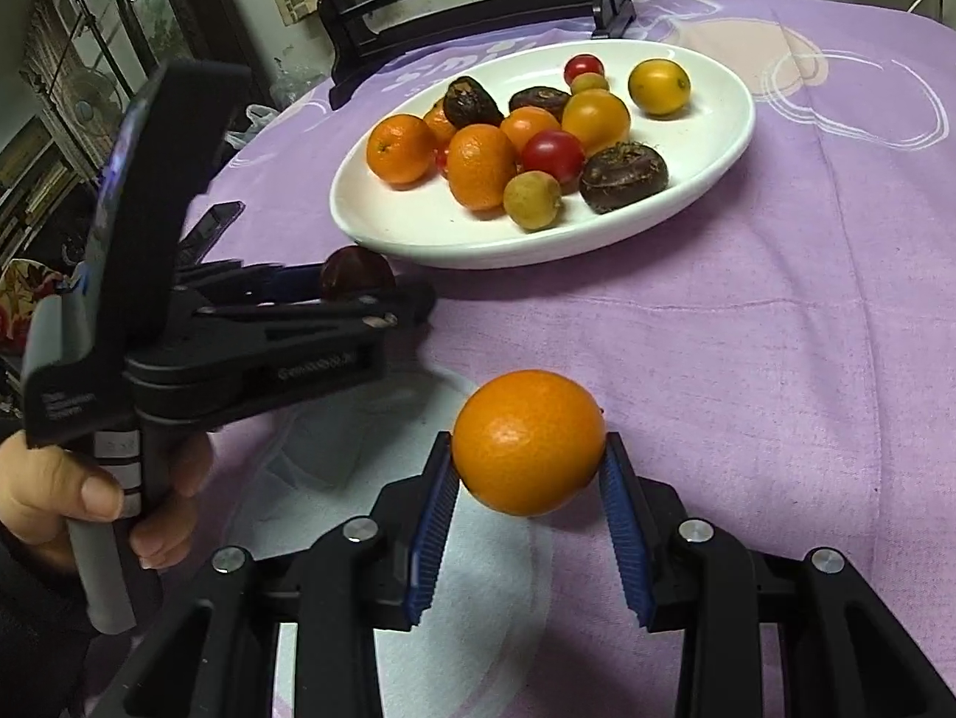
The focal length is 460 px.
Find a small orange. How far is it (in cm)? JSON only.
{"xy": [528, 437], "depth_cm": 10.4}
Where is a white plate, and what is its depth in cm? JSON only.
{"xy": [418, 224], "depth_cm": 24.5}
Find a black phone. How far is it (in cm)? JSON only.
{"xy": [201, 237], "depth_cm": 35.5}
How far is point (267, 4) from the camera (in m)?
1.049
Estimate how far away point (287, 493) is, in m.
0.170
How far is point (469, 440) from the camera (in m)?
0.108
